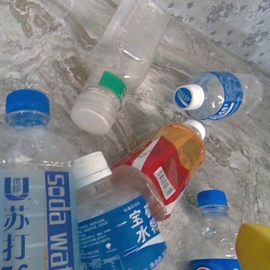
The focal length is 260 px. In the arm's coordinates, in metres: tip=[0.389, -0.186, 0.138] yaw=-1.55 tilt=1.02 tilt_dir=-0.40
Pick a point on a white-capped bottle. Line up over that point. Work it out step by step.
White-capped bottle: at (117, 228)
Where the gripper would land: (45, 247)
Gap right in the image ≈ 0.046 m
Gap up in the image ≈ 0.014 m
Image right, in the arm's axes = (cos(yaw), sin(yaw)) = (cos(-1.55), sin(-1.55)) = (0.021, -1.000)
Image up, in the arm's axes = (-sin(yaw), cos(yaw)) = (1.000, 0.021)
Move = gap right · image right + gap up · image up = 0.046 · (0.021, -1.000) + 0.014 · (1.000, 0.021) = (0.015, -0.046) m
Target = tip + move = (0.389, -0.186) + (0.015, -0.046) = (0.404, -0.232) m
Length of the move = √(0.015² + (-0.046)²) = 0.048 m
Already lined up (within 0.02 m)? 0.048 ≥ 0.02, so no
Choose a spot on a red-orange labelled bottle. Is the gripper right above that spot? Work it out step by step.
Red-orange labelled bottle: at (168, 159)
Where the gripper would land: (45, 247)
Gap right in the image ≈ 0.100 m
Gap up in the image ≈ 0.072 m
Image right, in the arm's axes = (cos(yaw), sin(yaw)) = (cos(-1.55), sin(-1.55)) = (0.021, -1.000)
Image up, in the arm's axes = (-sin(yaw), cos(yaw)) = (1.000, 0.021)
Move = gap right · image right + gap up · image up = 0.100 · (0.021, -1.000) + 0.072 · (1.000, 0.021) = (0.074, -0.098) m
Target = tip + move = (0.389, -0.186) + (0.074, -0.098) = (0.463, -0.284) m
Length of the move = √(0.074² + (-0.098)²) = 0.123 m
Lined up (within 0.02 m)? 0.123 ≥ 0.02, so no
